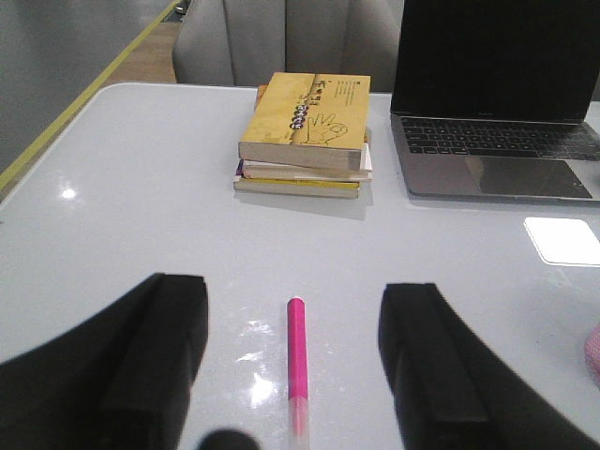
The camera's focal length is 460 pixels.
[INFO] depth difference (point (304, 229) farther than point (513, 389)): 0.44 m
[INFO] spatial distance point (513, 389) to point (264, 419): 0.31 m
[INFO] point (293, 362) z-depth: 0.37 m
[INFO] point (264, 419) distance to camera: 0.34 m
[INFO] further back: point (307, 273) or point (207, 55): Point (207, 55)
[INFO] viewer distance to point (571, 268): 0.48 m
